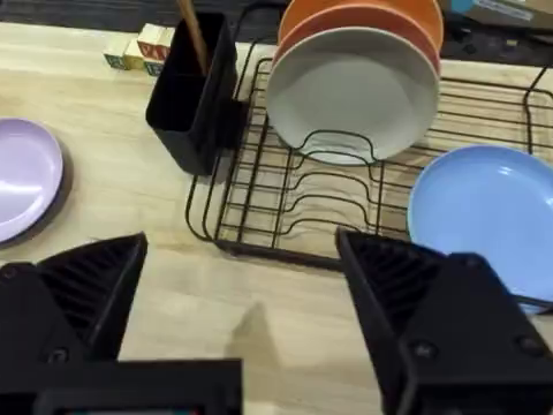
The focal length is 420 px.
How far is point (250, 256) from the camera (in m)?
0.479
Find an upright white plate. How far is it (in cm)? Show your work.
Location: (351, 93)
Edges: (266, 96), (437, 96)
Size in pixels = 437 - 266 = 171 px
Real size: about 17.2 cm
Depth = focal length * real size / size in pixels = 420 * 17.2 / 171 = 42.2 cm
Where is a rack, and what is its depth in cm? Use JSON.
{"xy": [254, 197], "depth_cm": 50.6}
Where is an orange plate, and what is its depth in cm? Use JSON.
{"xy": [357, 17], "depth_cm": 39.1}
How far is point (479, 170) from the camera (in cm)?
45.9
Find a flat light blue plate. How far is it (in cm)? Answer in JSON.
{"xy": [490, 225], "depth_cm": 44.5}
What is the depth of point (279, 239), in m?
0.483
